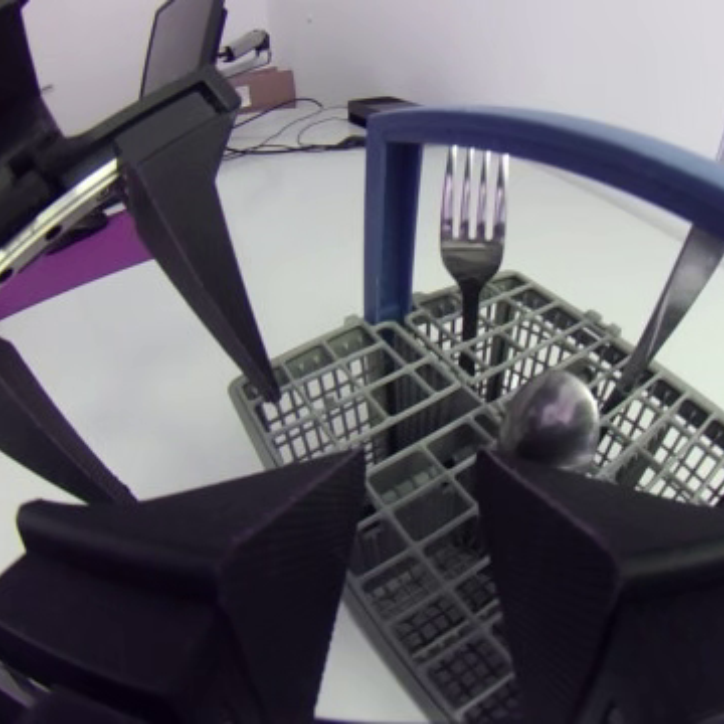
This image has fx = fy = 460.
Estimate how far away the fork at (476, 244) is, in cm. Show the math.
True size ≈ 2.2 cm
Edge pixels: (442, 243), (502, 246)
Size in the image = √((502 − 442)² + (246 − 243)²) = 60 px
Depth = focal length × true size / size in the image = 460 × 2.2 / 60 = 16.9 cm
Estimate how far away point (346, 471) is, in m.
0.083
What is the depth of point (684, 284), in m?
0.137
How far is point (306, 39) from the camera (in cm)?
153.3
